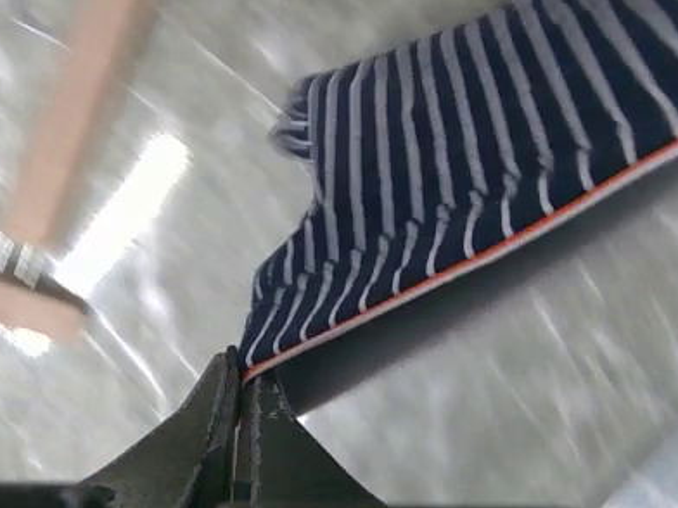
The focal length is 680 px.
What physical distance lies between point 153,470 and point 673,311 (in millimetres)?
354

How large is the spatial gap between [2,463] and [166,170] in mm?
182

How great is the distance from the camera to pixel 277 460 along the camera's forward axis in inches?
3.38

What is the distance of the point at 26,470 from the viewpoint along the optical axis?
34.4cm

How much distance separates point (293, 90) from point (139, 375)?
0.541 feet

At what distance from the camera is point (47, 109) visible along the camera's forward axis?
1.049ft

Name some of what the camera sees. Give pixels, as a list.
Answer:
- fabric (554, 80)
- wooden clip hanger (95, 99)

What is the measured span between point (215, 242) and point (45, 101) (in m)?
0.107

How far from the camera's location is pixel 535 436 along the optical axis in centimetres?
37.5

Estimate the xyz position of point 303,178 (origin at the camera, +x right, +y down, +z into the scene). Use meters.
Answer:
(-0.018, -0.037, 0.340)

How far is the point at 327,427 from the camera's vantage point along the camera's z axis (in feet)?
1.181

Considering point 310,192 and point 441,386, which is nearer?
point 310,192

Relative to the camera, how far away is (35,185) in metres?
0.324

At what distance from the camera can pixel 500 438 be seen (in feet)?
1.223

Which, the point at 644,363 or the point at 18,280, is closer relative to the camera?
the point at 18,280

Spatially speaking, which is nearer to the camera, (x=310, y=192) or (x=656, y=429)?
(x=310, y=192)

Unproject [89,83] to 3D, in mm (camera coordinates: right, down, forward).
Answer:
(-121, -82, 321)

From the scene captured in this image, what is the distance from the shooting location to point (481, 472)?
1.229 feet
